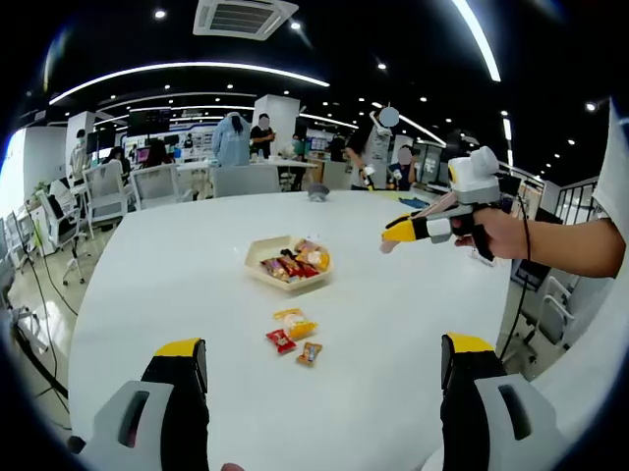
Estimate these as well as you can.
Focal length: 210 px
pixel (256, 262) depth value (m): 0.48
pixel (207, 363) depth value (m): 0.23
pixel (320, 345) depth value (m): 0.29
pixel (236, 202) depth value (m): 0.93
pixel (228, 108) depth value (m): 5.23
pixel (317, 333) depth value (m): 0.32
